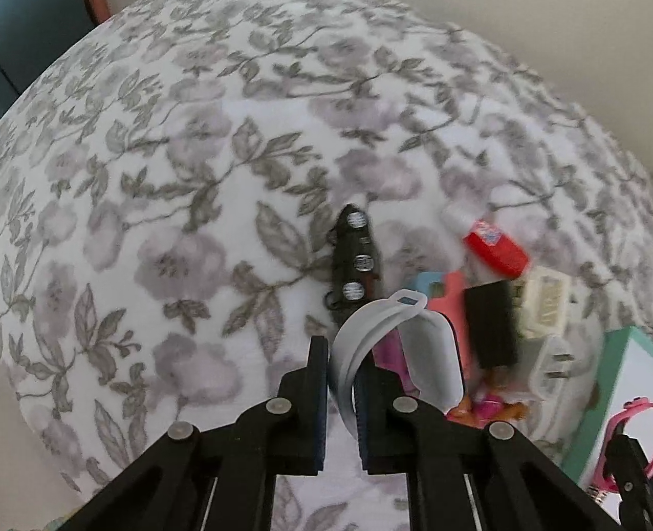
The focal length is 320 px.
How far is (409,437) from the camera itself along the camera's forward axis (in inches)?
2.78

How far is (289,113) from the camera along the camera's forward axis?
0.24m

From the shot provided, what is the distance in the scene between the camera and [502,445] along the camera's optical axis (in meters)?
0.06

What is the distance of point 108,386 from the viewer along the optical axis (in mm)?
179

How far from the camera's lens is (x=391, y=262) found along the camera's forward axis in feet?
0.70

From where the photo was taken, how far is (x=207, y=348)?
0.19m

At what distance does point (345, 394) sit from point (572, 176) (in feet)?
1.06

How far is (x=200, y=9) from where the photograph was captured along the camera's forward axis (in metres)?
0.34

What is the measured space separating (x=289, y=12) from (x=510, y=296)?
16.94 inches

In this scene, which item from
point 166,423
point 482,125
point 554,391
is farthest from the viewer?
point 482,125

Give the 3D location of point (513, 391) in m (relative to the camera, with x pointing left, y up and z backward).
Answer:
(-0.119, -0.081, -0.165)

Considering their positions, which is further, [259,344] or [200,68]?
[200,68]

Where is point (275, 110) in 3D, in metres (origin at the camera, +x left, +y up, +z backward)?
(0.044, 0.130, -0.239)

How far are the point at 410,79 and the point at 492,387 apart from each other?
0.964 ft

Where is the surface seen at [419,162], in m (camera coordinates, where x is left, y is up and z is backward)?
(-0.077, 0.086, -0.242)

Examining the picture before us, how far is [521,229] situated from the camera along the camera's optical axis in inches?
8.88

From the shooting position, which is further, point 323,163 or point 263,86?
point 263,86

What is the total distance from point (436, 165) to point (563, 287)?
5.56 inches

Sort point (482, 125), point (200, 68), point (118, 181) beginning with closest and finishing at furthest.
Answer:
point (118, 181)
point (482, 125)
point (200, 68)

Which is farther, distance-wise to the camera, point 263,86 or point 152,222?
point 263,86

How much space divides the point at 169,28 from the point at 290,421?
0.51 meters

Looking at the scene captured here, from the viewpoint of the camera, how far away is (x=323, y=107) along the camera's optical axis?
241 millimetres

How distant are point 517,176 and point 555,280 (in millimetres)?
106
